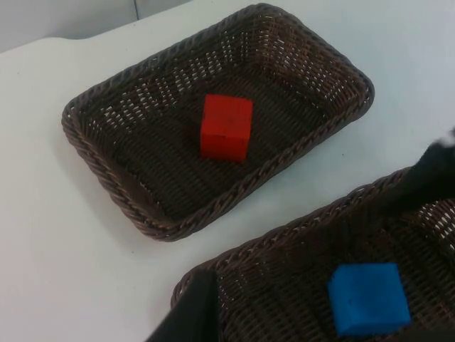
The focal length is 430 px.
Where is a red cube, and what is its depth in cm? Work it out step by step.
Pixel: (226, 127)
Endpoints: (222, 159), (230, 96)
Span in the image = sqrt((230 - 222)^2 + (159 - 96)^2) = 64 px
Real span: about 6.7 cm
Distance = focal length * real span / span in the image = 430 * 6.7 / 64 = 45.0 cm
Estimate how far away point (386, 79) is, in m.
0.57
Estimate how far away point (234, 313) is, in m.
0.40
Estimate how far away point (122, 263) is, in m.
0.43
